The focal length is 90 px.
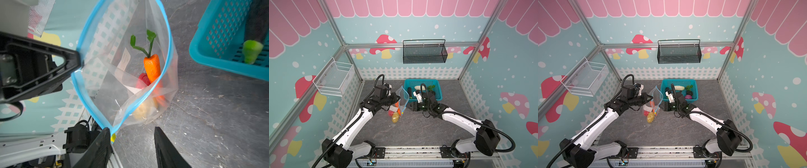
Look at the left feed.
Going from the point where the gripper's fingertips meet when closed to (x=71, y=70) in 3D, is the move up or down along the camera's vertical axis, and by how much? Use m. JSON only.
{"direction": "up", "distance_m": 0.060}

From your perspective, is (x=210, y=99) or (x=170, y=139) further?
(x=170, y=139)

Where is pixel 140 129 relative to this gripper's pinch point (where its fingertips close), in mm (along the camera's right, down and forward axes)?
(27, 106, 225)

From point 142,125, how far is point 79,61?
0.285 meters

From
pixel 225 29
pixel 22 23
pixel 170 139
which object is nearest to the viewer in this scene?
pixel 22 23

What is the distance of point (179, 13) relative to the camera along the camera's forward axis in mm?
341

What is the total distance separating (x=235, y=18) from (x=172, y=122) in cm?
25.5

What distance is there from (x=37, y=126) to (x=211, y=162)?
0.812 metres

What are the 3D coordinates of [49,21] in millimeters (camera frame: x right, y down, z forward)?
(-388, -257, 440)

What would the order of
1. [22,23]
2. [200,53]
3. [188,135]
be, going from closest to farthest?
[22,23]
[200,53]
[188,135]

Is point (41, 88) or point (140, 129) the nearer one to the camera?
point (41, 88)

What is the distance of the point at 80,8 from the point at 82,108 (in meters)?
0.577

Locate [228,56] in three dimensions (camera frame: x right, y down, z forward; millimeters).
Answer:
(216, -49, 209)

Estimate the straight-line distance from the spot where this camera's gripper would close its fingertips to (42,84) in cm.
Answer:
10.3

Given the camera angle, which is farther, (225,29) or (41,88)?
(225,29)

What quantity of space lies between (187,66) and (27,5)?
0.332 meters

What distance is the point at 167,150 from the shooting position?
0.065 meters

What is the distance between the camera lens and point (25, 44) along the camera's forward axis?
9.4cm

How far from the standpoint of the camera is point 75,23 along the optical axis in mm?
499

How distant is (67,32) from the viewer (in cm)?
49.1

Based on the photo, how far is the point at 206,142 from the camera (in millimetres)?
200

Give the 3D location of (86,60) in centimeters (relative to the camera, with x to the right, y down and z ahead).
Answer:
(-5.2, -2.2, 10.9)

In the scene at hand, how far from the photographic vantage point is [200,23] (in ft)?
0.566

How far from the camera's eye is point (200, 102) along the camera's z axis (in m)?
0.226

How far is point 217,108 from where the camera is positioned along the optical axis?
0.665 ft

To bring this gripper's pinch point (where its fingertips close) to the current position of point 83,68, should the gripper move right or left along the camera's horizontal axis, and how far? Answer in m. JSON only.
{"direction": "left", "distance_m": 0.054}

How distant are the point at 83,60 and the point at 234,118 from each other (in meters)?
0.279
